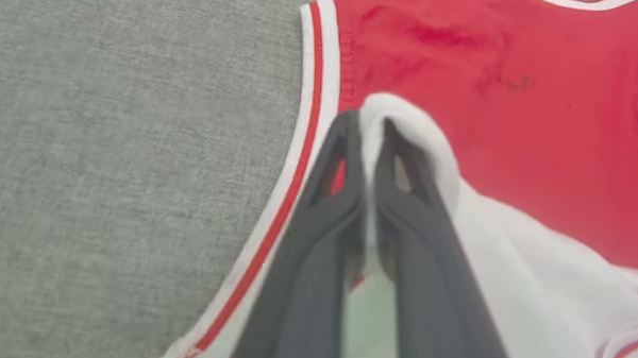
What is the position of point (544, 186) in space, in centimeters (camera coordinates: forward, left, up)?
(21.3, -9.5, -0.4)

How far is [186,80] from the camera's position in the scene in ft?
0.653

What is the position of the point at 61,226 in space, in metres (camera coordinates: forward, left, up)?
(0.173, 0.076, -0.013)

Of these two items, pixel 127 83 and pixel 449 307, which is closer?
pixel 449 307

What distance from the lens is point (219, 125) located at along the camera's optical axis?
0.639 feet

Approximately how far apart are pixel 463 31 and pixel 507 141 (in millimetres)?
54

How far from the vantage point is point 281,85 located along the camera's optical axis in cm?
20.7

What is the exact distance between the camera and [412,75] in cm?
21.2

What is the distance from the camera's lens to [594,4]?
26.1 cm

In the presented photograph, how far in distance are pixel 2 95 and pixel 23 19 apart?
3.2cm

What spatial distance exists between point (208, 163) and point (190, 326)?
52mm

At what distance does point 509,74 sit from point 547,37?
38 mm

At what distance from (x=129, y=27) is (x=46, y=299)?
99mm

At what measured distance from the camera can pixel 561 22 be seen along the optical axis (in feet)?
0.831

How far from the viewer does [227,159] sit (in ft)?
0.624

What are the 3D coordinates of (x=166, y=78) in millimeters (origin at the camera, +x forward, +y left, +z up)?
(198, 56, 38)

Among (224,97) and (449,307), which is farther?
(224,97)

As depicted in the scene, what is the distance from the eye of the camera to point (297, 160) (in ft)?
0.631

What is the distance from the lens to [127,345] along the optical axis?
165 millimetres
